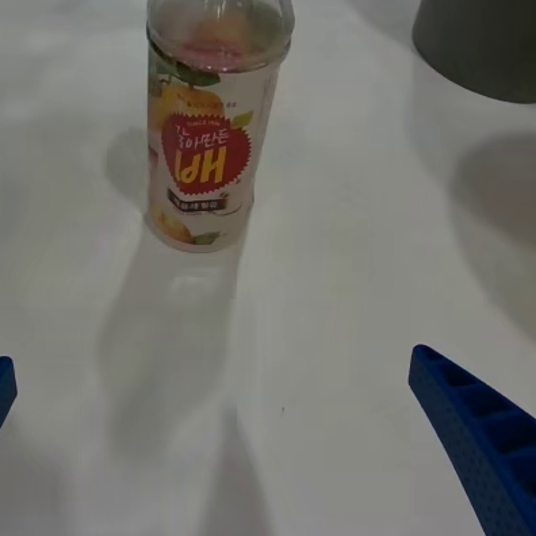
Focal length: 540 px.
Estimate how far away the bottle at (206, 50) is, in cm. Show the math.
True size: about 6.2 cm
Edge pixels: (149, 50), (287, 51)
Apparent size = sqrt((287 - 149)^2 + (51 - 50)^2) = 138 px
Depth = focal length * true size / apparent size = 540 * 6.2 / 138 = 24.3 cm
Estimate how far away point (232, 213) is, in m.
0.312
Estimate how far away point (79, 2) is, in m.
0.497
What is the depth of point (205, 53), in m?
0.223
